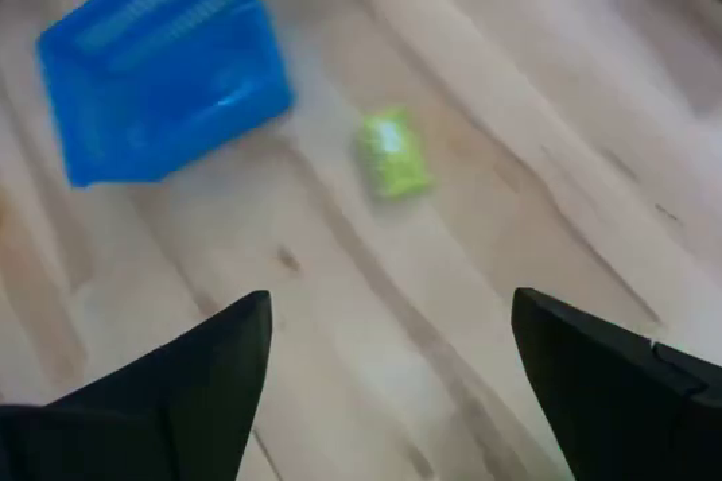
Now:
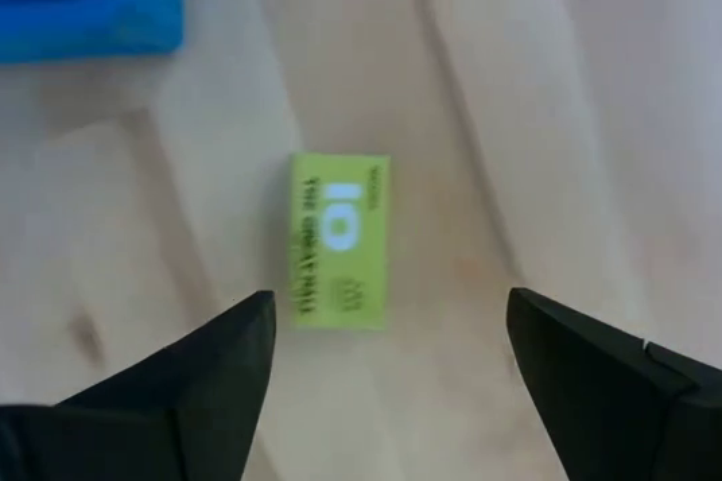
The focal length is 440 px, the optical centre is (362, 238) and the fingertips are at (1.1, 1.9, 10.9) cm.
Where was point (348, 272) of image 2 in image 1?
[401, 159]
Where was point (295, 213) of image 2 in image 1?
[368, 143]
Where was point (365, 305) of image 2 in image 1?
[415, 173]
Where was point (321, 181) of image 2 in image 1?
[376, 126]
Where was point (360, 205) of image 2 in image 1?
[398, 130]
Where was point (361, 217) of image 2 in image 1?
[400, 134]
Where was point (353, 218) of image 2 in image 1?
[396, 136]
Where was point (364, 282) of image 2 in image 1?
[410, 162]
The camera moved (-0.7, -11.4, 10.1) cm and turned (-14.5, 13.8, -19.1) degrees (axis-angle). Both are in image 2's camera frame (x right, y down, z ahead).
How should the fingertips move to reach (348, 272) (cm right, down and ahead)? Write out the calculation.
Same point in image 1: (401, 159)
Lens distortion: small
Corrected for the turn = (401, 159) rotated by (14.5, -13.8, 19.1) degrees = (340, 38)
Parallax in y = 38 - 272 = -234 px
Pixels from centre = 38 - 238 = -200 px
Depth = (focal length · move down - pixels from centre · move ahead) / parallax = (440 · (-11.4) - (-200) · 10.1) / (-234) = (-5016 - (-2020)) / (-234) = -2996 / (-234) = 12.8 cm
Right of the camera = (x - centre x) · depth / focal length = (348 - 362) · 12.8 / 440 = -0.4 cm
Down from the camera = (y - centre y) · depth / focal length = (272 - 238) · 12.8 / 440 = 1.0 cm
Offset = (right, down, depth) - fingertips = (-0.4, 1.0, 12.8) - (1.1, 1.9, 10.9) = (-1.5, -0.9, 1.9) cm
Between the fingers? no
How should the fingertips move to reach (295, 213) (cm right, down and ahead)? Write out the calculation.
Same point in image 1: (368, 143)
Lens distortion: small
Corrected for the turn = (368, 143) rotated by (14.5, -13.8, 19.1) degrees = (312, 5)
Parallax in y = 5 - 213 = -208 px
Pixels from centre = 5 - 238 = -233 px
Depth = (focal length · move down - pixels from centre · move ahead) / parallax = (440 · (-11.4) - (-233) · 10.1) / (-208) = (-5016 - (-2353.3)) / (-208) = -2662.7 / (-208) = 12.8 cm
Right of the camera = (x - centre x) · depth / focal length = (295 - 362) · 12.8 / 440 = -1.9 cm
Down from the camera = (y - centre y) · depth / focal length = (213 - 238) · 12.8 / 440 = -0.7 cm
Offset = (right, down, depth) - fingertips = (-1.9, -0.7, 12.8) - (1.1, 1.9, 10.9) = (-3.0, -2.6, 1.9) cm
Between the fingers? no
